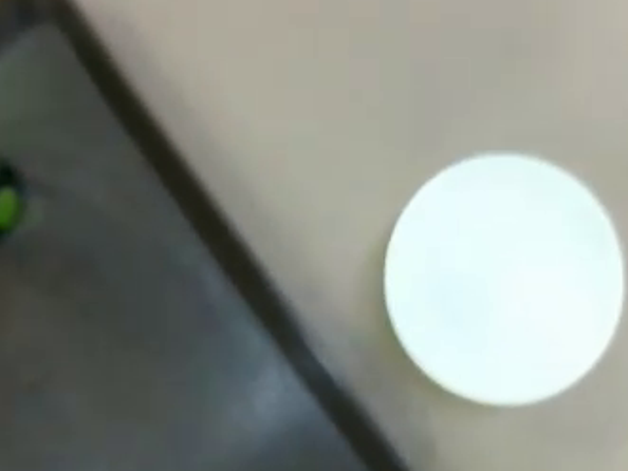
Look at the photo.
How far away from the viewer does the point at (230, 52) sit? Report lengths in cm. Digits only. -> 35.0
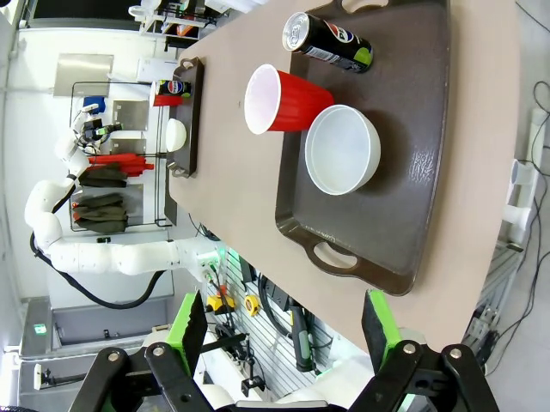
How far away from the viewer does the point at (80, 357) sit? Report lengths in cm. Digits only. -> 319.9
